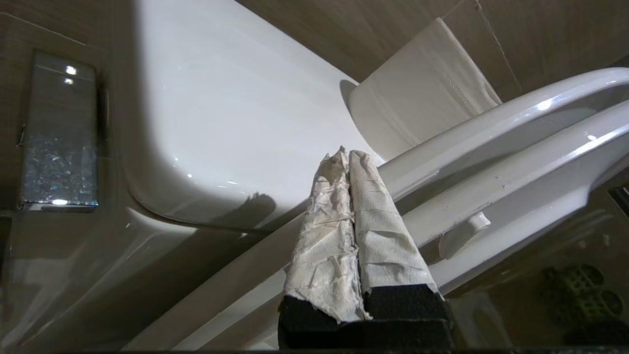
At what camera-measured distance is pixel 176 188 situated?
0.464 ft
